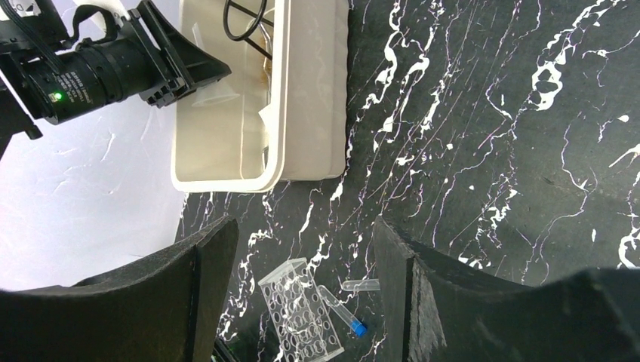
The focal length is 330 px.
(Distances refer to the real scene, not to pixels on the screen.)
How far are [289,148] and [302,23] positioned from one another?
13.3cm

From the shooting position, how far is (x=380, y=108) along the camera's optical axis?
1.317ft

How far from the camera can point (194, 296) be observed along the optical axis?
3.78 inches

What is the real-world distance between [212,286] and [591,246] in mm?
299

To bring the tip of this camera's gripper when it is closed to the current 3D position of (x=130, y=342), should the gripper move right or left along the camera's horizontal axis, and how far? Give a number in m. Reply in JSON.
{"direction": "left", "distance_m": 0.030}

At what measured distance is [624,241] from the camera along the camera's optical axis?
0.25m

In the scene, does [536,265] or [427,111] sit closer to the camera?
[536,265]

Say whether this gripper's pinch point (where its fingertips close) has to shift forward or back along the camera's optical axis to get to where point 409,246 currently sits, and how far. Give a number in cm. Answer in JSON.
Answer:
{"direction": "back", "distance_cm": 4.6}

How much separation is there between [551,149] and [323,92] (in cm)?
23.6

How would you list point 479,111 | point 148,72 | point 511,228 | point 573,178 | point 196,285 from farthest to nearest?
point 148,72 > point 479,111 > point 511,228 > point 573,178 > point 196,285

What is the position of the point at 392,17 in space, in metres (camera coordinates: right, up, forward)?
(0.087, 0.204, 0.397)

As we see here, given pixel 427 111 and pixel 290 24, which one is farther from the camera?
pixel 427 111

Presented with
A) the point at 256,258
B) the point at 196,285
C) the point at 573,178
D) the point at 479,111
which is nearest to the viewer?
the point at 196,285

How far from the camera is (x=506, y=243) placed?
11.95 inches

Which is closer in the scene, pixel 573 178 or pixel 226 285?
pixel 226 285

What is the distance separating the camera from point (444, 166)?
1.135 feet

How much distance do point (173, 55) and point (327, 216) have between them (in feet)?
0.88

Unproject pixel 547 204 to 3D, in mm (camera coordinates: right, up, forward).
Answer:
(199, -17, 285)

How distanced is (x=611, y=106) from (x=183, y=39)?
1.396 feet

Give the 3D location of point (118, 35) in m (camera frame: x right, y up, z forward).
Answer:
(-0.220, 0.163, 0.354)

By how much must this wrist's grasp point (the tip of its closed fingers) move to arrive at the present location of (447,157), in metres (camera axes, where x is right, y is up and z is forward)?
(0.142, 0.046, 0.196)

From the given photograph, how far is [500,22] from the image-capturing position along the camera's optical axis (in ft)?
1.04

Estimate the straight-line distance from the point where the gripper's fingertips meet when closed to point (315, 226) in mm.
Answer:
313

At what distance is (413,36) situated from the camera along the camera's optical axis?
378 mm

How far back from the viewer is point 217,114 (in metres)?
0.48

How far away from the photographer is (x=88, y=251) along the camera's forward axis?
66.7cm

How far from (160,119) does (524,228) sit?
0.66 m
